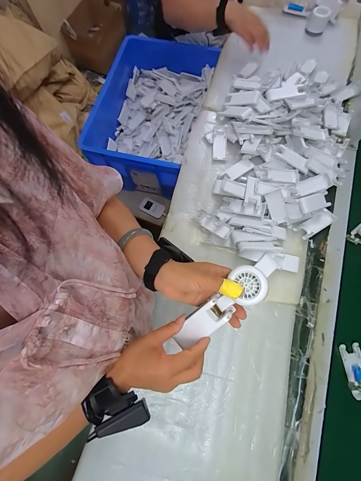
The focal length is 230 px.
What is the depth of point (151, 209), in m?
0.884
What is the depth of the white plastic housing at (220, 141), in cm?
64.3
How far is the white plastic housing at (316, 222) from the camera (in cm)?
57.2
